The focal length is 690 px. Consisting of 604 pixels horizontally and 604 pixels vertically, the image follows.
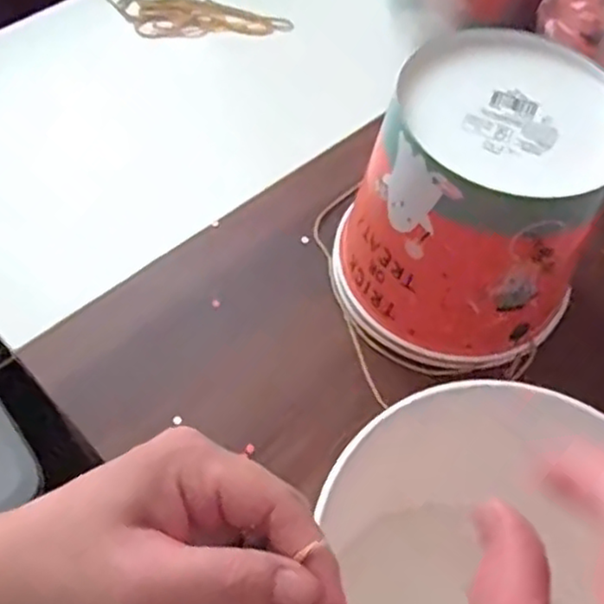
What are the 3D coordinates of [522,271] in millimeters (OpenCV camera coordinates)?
(122, -17, 385)

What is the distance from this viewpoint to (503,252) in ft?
1.22

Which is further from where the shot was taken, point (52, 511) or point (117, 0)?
point (117, 0)

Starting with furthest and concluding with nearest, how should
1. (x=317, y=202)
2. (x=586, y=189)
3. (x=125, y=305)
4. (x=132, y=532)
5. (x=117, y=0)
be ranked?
(x=117, y=0) > (x=317, y=202) > (x=125, y=305) > (x=586, y=189) > (x=132, y=532)

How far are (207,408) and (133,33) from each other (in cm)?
37.9

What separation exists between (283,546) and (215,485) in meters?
0.03

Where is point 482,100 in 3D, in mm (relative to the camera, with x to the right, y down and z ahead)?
(102, -113, 397)

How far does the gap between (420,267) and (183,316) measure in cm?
16.6

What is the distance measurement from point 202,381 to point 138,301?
7.0cm

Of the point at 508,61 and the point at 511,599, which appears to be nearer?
the point at 511,599

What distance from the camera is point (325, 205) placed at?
524mm

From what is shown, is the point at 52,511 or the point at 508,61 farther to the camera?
the point at 508,61

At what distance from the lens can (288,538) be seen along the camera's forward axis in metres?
0.23

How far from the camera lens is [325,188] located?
530mm

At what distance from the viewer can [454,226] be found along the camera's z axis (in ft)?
1.22

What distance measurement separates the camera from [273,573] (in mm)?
214

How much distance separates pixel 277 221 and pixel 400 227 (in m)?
0.14

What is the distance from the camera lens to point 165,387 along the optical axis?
449 mm

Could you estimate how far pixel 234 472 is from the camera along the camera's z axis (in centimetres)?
22.4

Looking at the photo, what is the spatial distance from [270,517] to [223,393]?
0.757 feet

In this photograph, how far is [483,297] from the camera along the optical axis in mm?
403

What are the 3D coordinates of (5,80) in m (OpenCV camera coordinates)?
(-0.257, -0.190, 0.609)

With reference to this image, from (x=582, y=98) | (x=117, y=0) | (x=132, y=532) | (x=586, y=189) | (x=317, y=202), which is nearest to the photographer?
(x=132, y=532)
